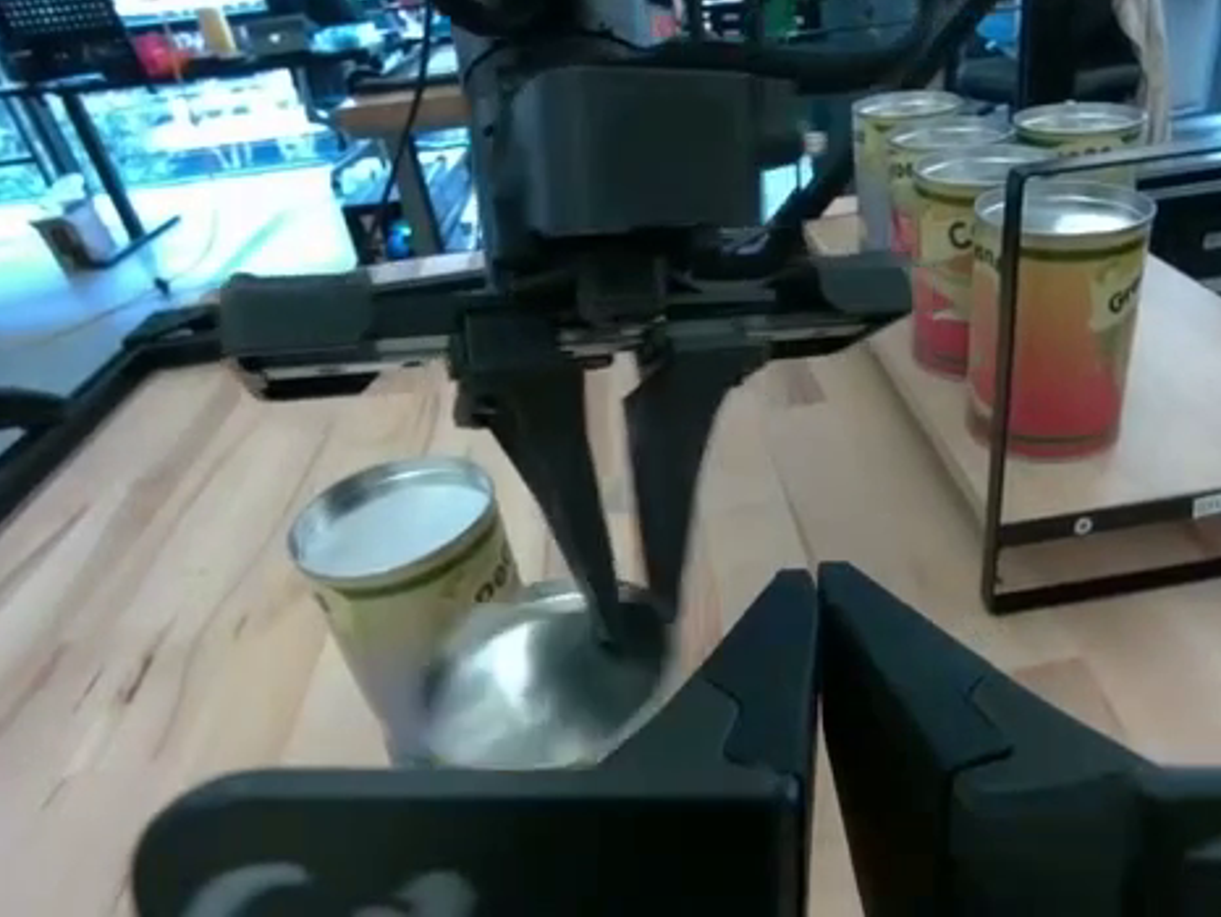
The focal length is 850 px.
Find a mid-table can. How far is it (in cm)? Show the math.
Position in the image: (960, 174)
Endpoints: (911, 340), (988, 148)
Span in the image = sqrt((988 - 911)^2 + (340 - 148)^2) = 207 px
Real span: about 9.9 cm
Depth = focal length * real span / span in the image = 850 * 9.9 / 207 = 40.7 cm
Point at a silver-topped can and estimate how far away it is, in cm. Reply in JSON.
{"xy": [1075, 129], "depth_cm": 43.0}
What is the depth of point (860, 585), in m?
0.10
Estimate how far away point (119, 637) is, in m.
0.39
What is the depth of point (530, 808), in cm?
3.5
